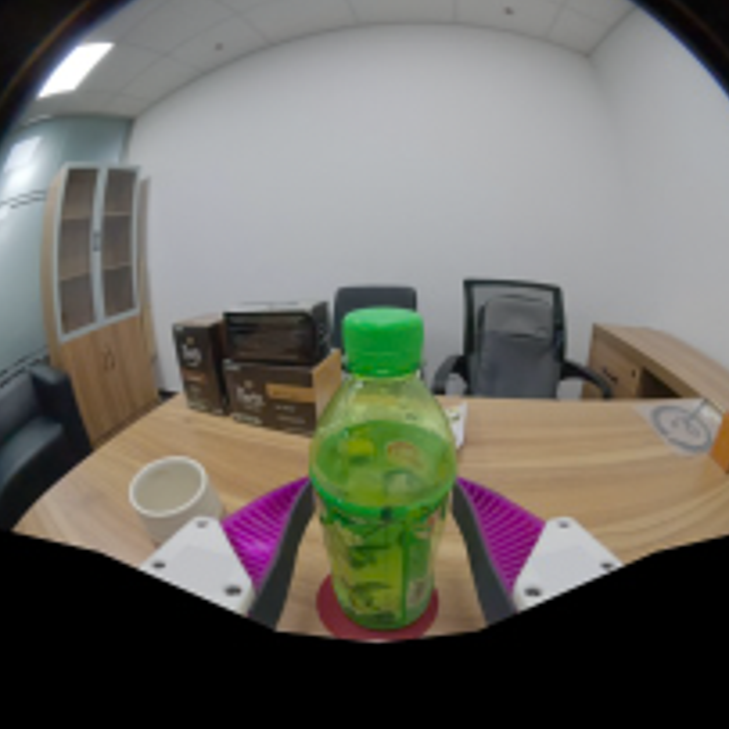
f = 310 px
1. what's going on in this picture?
a gripper with purple ribbed fingers is positioned around a drink bottle on a wooden desk in an office, with a cup, some dark boxes and chairs nearby.
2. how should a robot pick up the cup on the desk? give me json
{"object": "cup", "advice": "grip it gently around the sides, keep it upright in case there's liquid inside, and avoid bumping the things next to it"}
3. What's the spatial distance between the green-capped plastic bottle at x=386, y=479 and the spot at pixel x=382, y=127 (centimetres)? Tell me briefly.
It's about 169.4 centimetres.
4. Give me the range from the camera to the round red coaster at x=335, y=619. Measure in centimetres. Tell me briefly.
Depth: 16.2 centimetres.
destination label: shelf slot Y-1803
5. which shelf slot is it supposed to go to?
it should go to shelf slot Y-1803.
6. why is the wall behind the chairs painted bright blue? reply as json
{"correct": false, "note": "the wall behind the chairs isn't bright blue, it's a plain white or light grey"}
